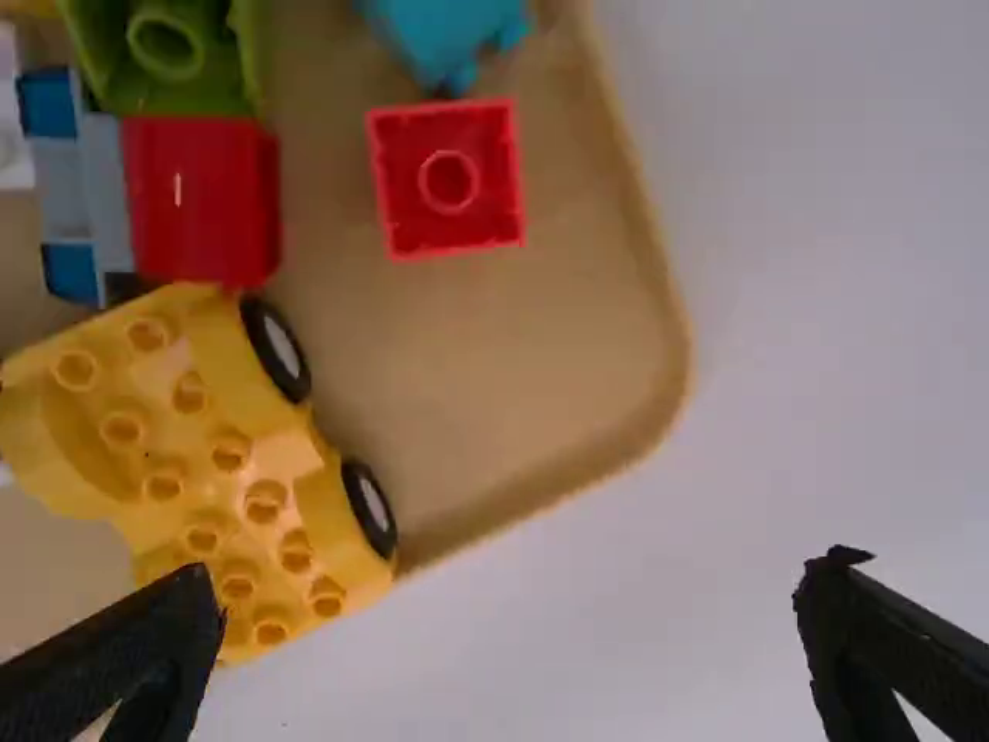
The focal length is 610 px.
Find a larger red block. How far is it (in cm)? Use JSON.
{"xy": [203, 200], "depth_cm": 12.2}
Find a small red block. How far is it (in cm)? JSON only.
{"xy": [447, 181], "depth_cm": 13.4}
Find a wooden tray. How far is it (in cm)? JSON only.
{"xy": [535, 348], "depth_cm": 17.2}
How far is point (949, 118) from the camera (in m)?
0.18
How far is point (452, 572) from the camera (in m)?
0.19
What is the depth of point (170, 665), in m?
0.08
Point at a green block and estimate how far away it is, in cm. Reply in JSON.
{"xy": [169, 48], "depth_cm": 11.9}
